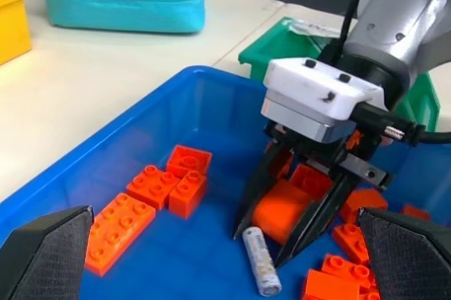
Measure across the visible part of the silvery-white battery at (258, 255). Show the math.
True size ≈ 4.6 cm
Edge pixels: (250, 228), (272, 295)
Apparent size = √((272 - 250)² + (295 - 228)²) = 71 px
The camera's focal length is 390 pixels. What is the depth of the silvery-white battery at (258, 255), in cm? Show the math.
Distance from the camera = focal length · true size / apparent size = 390 · 4.6 / 71 = 25.3 cm
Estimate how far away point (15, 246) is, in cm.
7.2
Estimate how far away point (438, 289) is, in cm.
6.9
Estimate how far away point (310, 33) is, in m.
0.402
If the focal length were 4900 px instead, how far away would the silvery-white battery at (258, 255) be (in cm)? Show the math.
Distance from the camera = focal length · true size / apparent size = 4900 · 4.6 / 71 = 317.5 cm
